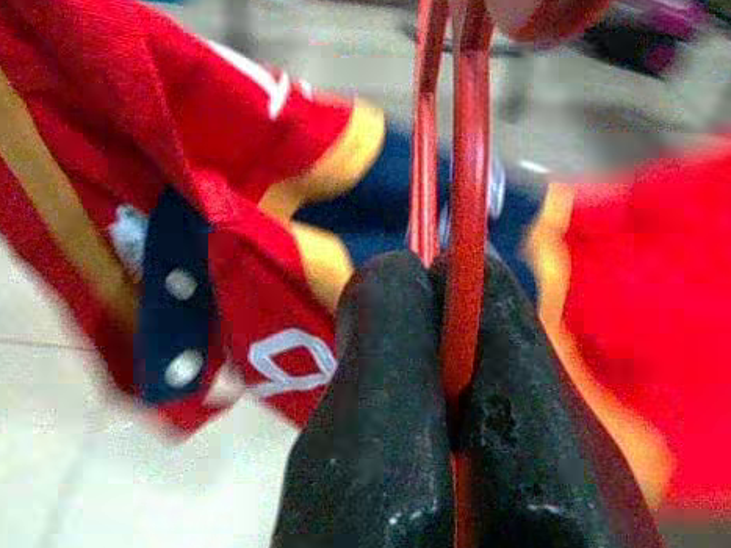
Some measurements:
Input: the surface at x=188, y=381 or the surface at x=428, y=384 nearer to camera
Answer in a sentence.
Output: It looks like the surface at x=428, y=384 is nearer.
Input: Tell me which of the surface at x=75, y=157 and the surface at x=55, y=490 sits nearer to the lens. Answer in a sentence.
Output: The surface at x=75, y=157 is closest.
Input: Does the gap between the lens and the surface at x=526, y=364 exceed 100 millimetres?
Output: No
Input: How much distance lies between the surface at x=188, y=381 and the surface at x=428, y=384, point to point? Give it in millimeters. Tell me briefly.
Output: Just about 235 millimetres.
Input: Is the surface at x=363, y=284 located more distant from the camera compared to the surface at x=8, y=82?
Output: No
